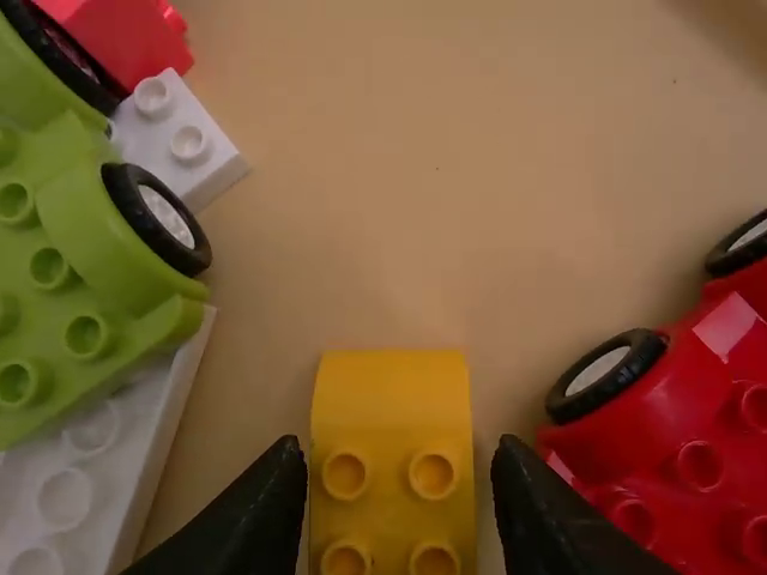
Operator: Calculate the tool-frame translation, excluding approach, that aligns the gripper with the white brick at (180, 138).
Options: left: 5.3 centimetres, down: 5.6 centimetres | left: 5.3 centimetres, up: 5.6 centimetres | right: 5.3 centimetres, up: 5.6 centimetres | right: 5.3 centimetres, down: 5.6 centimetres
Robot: left: 5.3 centimetres, up: 5.6 centimetres
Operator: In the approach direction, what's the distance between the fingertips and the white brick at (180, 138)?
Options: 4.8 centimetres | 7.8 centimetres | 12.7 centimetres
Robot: 4.8 centimetres
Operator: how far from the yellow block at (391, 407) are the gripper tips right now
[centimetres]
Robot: 1.3 centimetres
